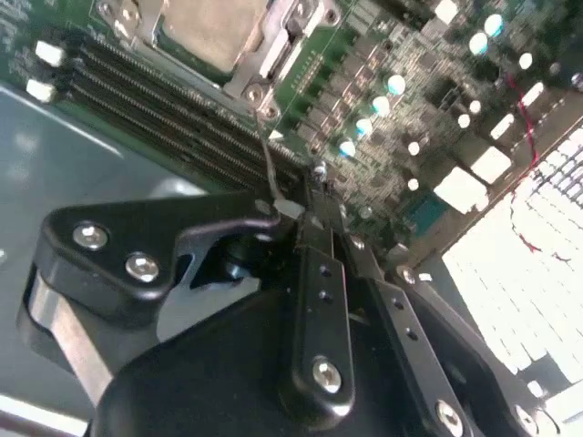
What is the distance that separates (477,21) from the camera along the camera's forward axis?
0.171 meters

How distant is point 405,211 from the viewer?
0.740ft

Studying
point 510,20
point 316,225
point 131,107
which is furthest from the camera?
point 131,107

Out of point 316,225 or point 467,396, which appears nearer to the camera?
point 467,396

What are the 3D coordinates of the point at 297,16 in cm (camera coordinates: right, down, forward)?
(0.4, -9.4, 16.8)

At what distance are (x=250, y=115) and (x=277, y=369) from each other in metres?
0.156

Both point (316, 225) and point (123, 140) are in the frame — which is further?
point (123, 140)

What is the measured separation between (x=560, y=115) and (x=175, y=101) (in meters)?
0.193

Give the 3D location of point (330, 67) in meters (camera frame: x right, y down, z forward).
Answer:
(0.021, -0.077, 0.185)

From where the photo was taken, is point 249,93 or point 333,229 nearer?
point 333,229

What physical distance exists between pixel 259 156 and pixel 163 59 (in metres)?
0.070

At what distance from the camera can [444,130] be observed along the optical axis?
0.199 metres

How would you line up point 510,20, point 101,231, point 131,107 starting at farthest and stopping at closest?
point 131,107 > point 510,20 > point 101,231

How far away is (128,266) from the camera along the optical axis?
0.225 ft

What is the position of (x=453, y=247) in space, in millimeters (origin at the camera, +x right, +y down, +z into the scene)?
(88, 16, 194)

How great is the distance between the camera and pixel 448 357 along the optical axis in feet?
0.310

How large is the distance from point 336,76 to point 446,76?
0.058m

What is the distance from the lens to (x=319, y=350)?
0.066 metres

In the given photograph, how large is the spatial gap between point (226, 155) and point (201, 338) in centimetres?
15.7

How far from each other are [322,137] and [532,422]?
0.159 m

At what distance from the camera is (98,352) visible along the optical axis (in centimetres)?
6.2

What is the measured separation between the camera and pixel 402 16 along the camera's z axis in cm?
16.9

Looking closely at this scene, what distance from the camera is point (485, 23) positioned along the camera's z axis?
16.6 cm
